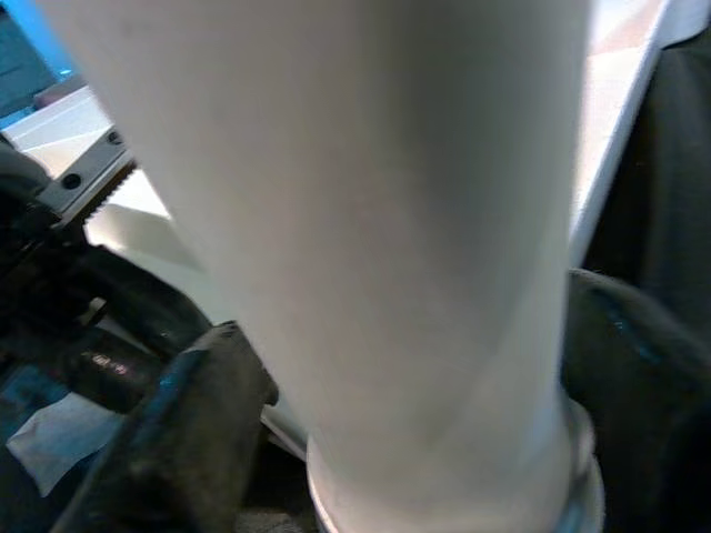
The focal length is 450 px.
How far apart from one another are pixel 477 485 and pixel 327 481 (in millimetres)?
26

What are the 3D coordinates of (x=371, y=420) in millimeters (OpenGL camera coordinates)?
(2, -22, -62)

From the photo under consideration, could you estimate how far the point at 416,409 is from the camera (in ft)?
0.20

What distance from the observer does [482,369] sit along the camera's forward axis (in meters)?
0.06

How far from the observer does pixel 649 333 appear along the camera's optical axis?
0.06m

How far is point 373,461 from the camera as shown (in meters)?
0.07

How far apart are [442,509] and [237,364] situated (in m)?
0.04

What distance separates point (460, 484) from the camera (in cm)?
6.7

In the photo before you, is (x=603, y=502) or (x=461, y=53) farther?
(x=603, y=502)

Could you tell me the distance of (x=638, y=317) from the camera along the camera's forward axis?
0.07 metres

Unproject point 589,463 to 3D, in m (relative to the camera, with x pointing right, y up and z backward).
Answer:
(0.037, -0.033, -0.072)

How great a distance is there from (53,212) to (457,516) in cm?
13.4

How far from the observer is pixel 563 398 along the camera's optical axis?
2.87 inches

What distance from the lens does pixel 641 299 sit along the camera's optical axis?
72 millimetres

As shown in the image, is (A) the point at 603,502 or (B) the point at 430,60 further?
(A) the point at 603,502

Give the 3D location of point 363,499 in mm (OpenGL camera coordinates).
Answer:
(1, -39, -73)

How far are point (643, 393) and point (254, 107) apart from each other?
0.06 meters

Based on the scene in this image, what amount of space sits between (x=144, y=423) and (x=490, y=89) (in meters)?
0.06

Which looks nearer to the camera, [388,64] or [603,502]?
[388,64]

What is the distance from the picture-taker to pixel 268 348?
0.213 feet
